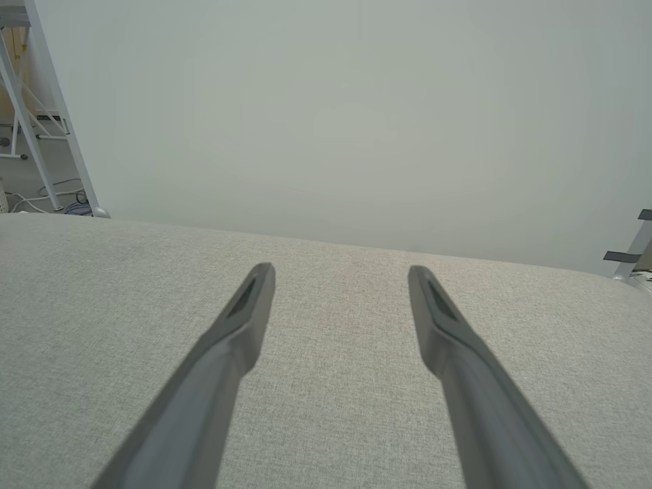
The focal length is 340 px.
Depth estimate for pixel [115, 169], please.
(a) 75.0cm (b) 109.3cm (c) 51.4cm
(a) 75.0cm
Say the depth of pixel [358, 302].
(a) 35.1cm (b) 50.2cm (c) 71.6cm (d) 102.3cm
(a) 35.1cm
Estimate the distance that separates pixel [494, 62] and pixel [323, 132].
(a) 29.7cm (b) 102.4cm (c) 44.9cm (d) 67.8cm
(a) 29.7cm
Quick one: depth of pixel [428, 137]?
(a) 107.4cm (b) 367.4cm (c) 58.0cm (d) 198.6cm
(c) 58.0cm
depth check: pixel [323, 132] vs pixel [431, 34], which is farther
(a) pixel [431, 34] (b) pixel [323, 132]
(b) pixel [323, 132]
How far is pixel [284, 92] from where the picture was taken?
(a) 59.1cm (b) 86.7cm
(a) 59.1cm
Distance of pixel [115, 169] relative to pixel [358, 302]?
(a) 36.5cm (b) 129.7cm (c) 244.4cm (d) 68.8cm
(d) 68.8cm
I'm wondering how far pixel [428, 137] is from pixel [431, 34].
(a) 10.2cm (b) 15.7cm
(b) 15.7cm
